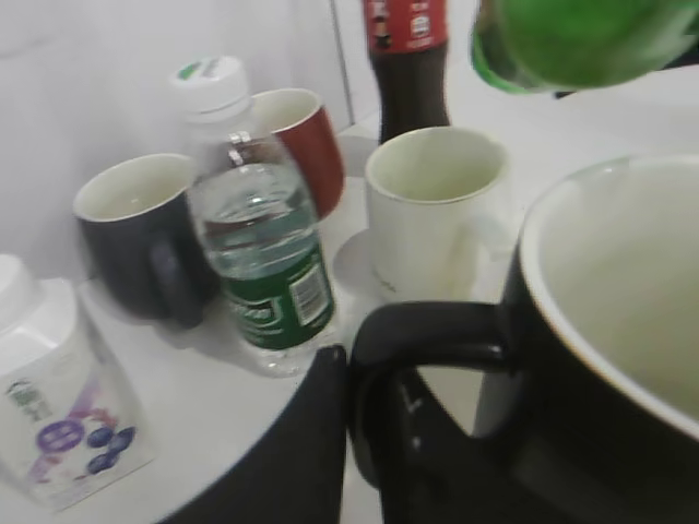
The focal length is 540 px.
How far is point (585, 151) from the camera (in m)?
0.45
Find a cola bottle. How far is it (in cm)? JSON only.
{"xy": [406, 60], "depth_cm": 38.7}
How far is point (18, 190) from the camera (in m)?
0.36
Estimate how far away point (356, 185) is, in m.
0.47
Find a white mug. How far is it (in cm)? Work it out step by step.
Position in the image: (437, 207)
Edge pixels: (367, 215), (509, 213)
Apparent size = sqrt((509 - 367)^2 + (215 - 213)^2) = 142 px
Actual size: about 7.9 cm
Distance from the camera = focal length * actual size / apparent size = 540 * 7.9 / 142 = 30.0 cm
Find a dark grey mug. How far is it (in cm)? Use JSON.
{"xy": [142, 235], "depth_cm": 31.9}
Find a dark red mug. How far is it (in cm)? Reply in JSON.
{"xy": [306, 137], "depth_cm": 39.7}
